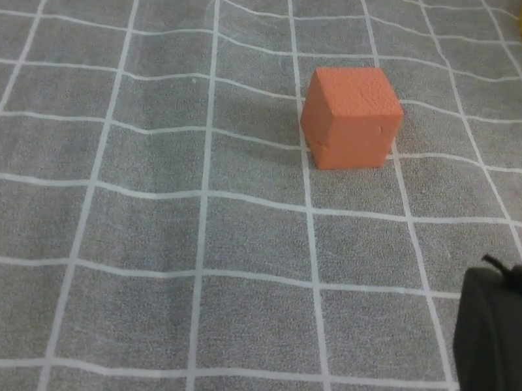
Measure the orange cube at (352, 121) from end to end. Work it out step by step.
True size ≈ 4.9 cm
Edges: (352, 68), (352, 168)
Apparent size = 168 - 68 = 100 px
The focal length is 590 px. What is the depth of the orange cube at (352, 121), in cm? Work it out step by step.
Distance = focal length * true size / apparent size = 590 * 4.9 / 100 = 28.9 cm
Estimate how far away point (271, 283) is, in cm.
23.3
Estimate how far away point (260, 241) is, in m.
0.24
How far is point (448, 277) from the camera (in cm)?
25.3
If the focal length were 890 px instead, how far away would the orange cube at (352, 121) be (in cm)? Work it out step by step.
Distance = focal length * true size / apparent size = 890 * 4.9 / 100 = 43.6 cm
